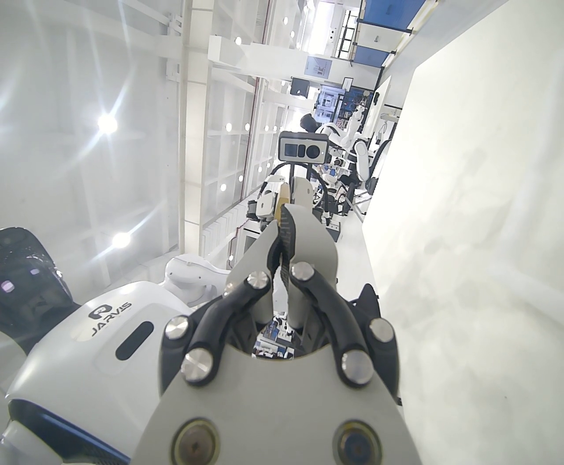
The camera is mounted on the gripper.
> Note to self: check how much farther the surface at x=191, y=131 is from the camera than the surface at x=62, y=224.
115 cm
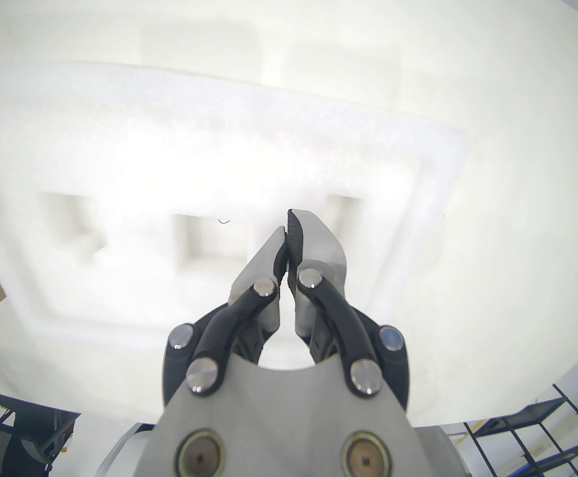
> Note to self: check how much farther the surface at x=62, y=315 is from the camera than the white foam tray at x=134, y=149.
5 cm
